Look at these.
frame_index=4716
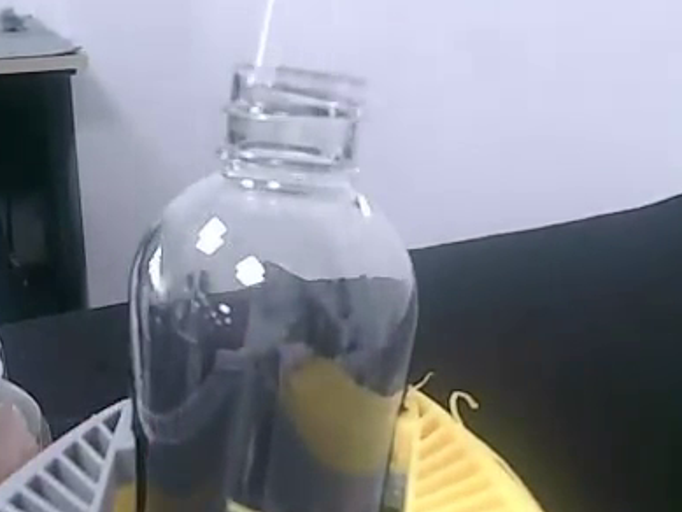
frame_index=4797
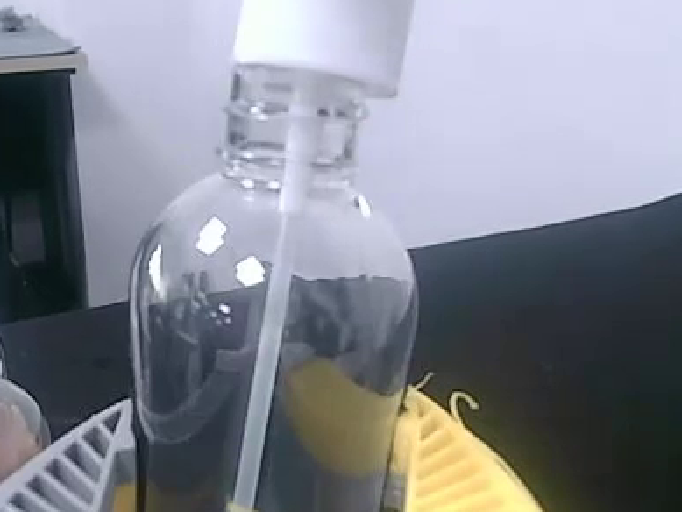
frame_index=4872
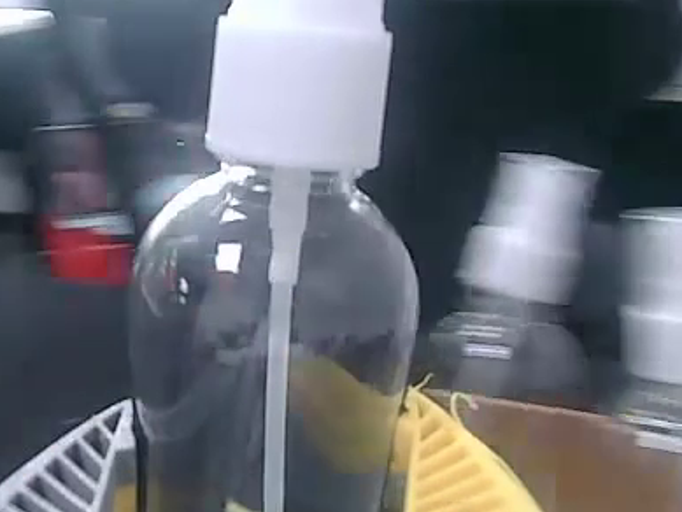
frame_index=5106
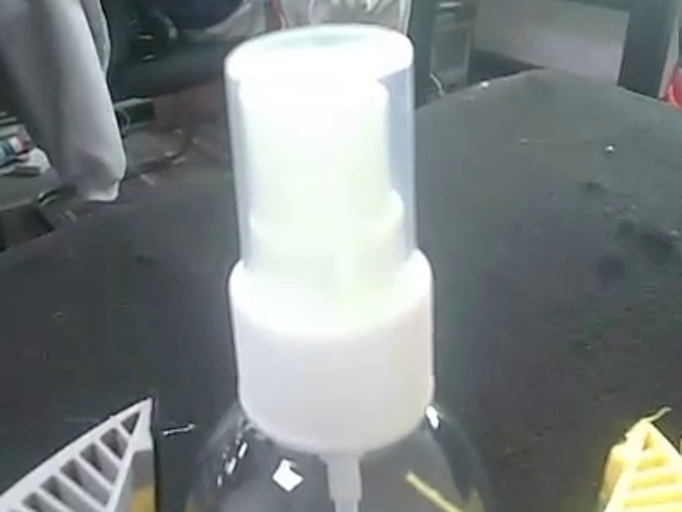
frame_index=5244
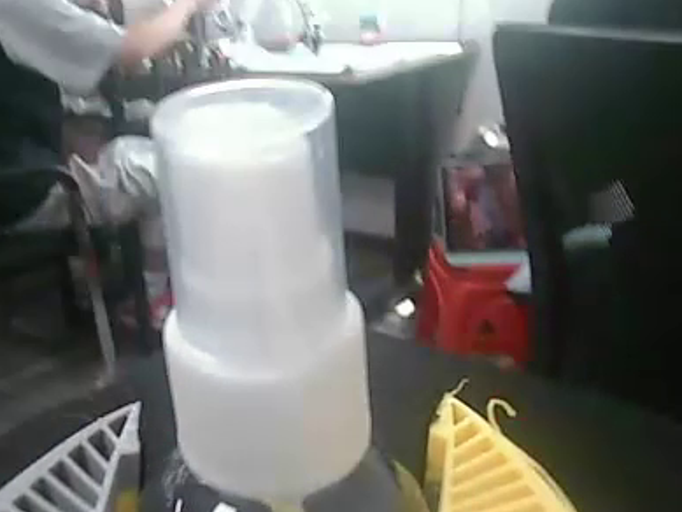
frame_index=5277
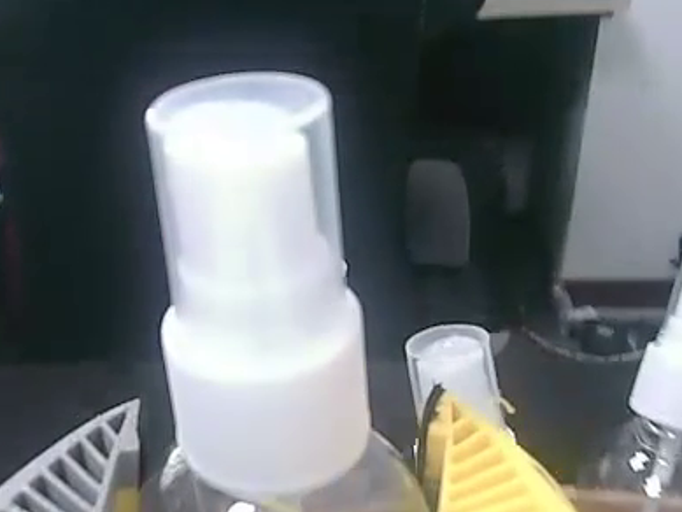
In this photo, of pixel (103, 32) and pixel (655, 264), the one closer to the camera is pixel (103, 32).
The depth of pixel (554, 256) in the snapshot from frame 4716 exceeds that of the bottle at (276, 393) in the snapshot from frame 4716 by 54.9 centimeters.
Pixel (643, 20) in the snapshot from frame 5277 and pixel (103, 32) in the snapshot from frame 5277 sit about 130.7 centimeters from each other.
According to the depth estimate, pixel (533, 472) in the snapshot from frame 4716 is 37.7 centimeters from the camera.
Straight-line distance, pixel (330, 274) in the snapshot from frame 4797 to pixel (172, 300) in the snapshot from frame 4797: 2.2 centimeters.
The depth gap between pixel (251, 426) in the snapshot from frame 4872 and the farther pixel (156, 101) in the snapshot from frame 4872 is 53.5 centimeters.
